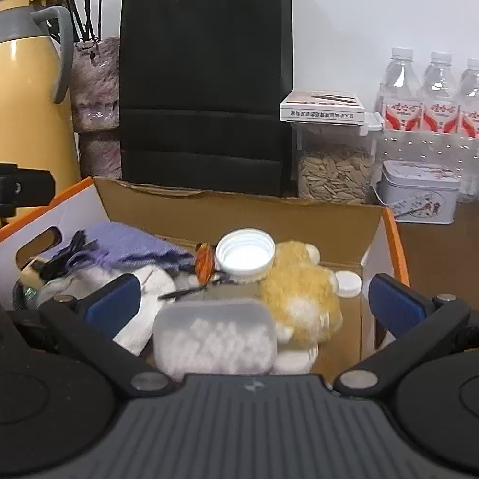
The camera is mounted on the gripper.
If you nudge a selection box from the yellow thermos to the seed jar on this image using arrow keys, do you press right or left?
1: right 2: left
1: right
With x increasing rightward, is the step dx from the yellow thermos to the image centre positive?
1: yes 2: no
1: yes
